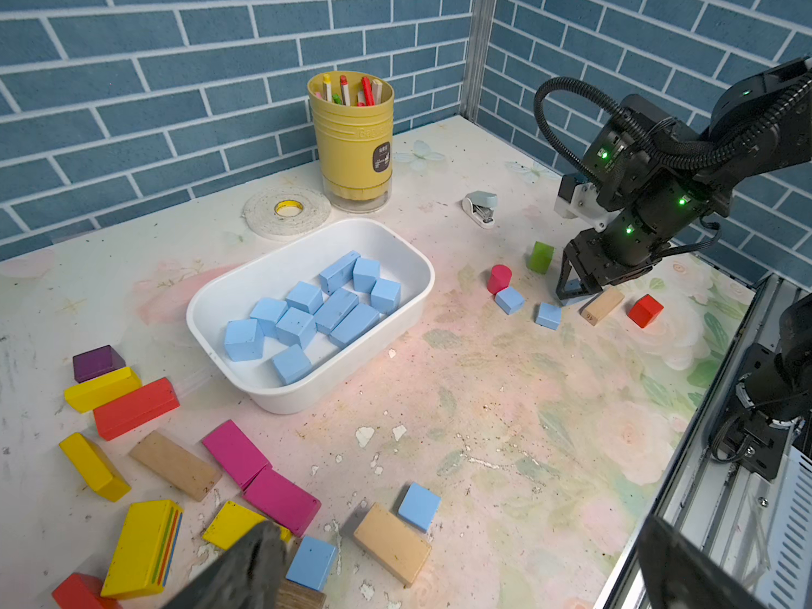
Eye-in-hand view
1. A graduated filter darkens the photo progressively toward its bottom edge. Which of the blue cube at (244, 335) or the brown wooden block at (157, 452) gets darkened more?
the brown wooden block
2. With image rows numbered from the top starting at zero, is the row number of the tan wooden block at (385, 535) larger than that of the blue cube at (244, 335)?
yes
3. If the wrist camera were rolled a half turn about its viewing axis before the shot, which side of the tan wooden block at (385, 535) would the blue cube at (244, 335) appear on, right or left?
right
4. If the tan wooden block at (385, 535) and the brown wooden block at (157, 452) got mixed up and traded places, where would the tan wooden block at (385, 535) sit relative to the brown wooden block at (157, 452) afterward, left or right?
left
